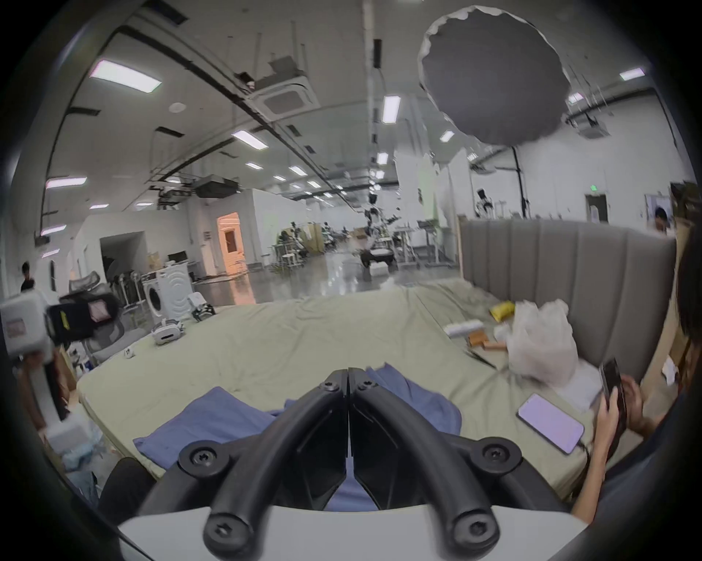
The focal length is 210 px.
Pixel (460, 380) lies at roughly 0.423 m from the camera.
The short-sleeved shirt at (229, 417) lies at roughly 0.373 m from the camera.
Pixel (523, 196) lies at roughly 1.027 m from the camera.
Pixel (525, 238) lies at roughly 0.551 m from the camera.
